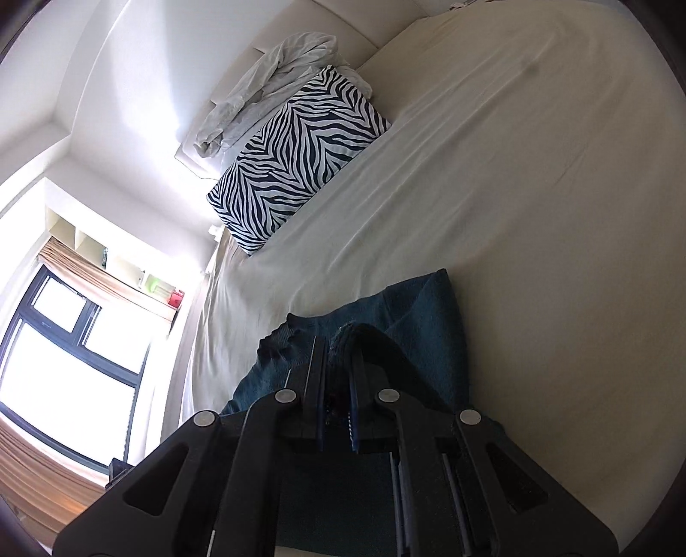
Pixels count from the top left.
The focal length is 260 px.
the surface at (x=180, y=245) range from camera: 201.5 cm
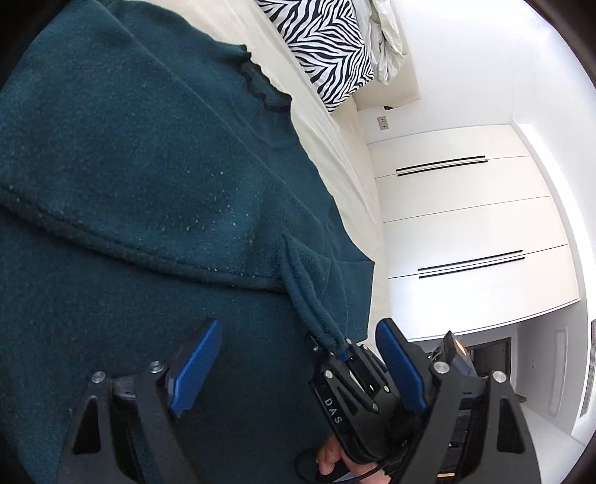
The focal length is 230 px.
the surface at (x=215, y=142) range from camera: 13.9 cm
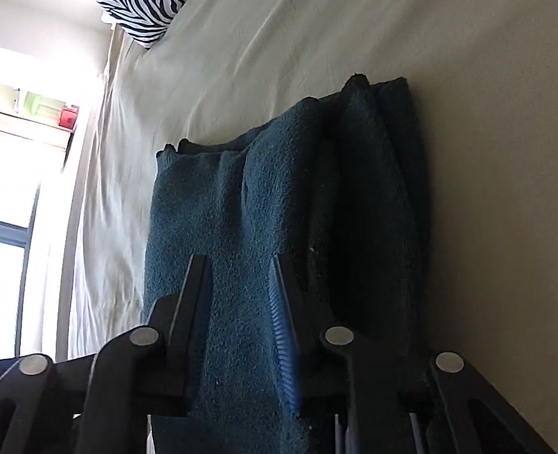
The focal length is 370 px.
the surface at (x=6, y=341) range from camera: 189.2 cm
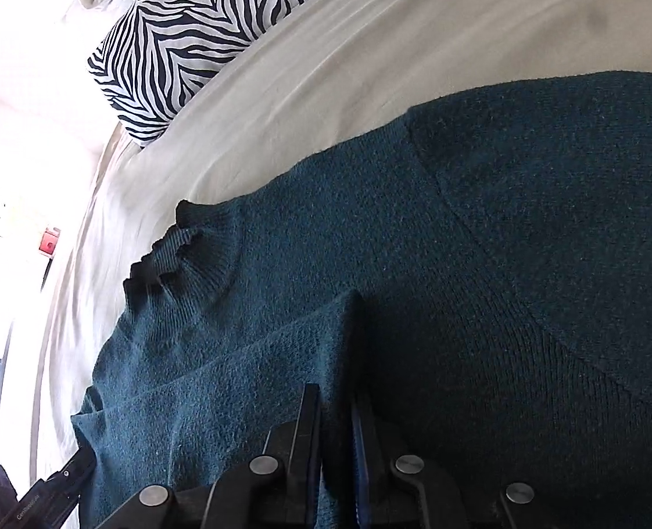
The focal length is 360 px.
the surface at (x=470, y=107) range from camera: 13.1 cm
